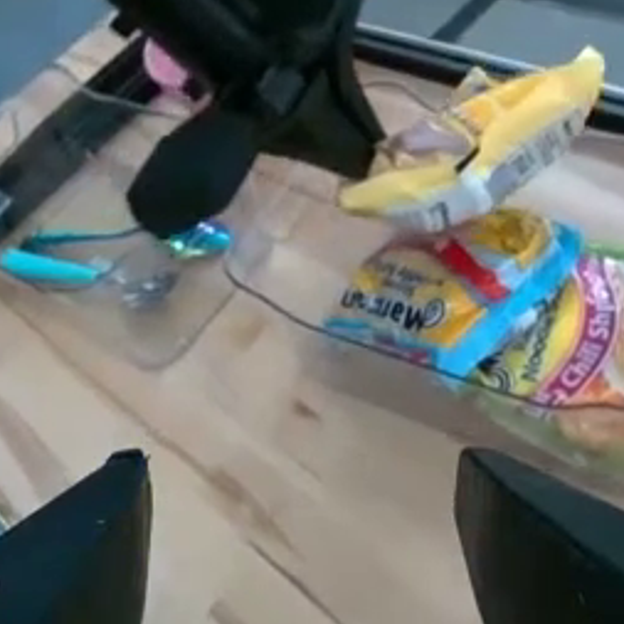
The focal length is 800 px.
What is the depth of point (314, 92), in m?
0.339
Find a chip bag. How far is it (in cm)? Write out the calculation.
Pixel: (455, 164)
Opposite edges: (385, 218), (594, 52)
Span in the image = √((594 − 385)² + (218 − 52)²) = 267 px
Actual span ≈ 11.3 cm
Distance from the camera = focal length × actual span ÷ span in the image = 800 × 11.3 ÷ 267 = 33.9 cm
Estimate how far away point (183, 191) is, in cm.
31.4
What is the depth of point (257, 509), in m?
0.473
